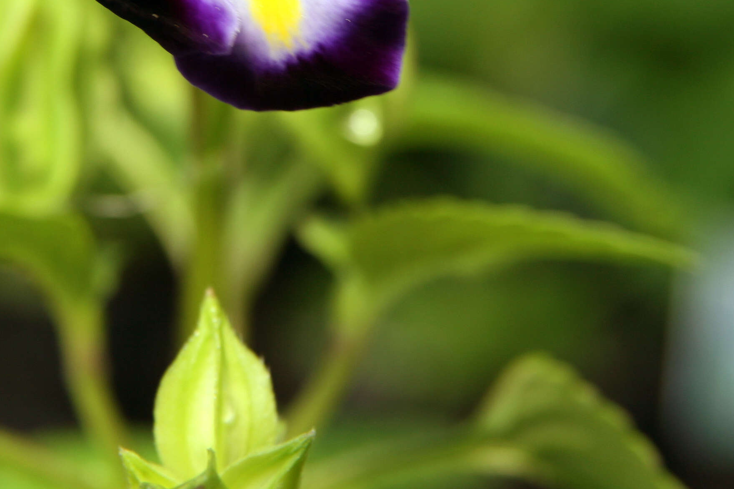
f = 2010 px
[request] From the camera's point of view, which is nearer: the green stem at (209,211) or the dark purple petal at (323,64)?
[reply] the dark purple petal
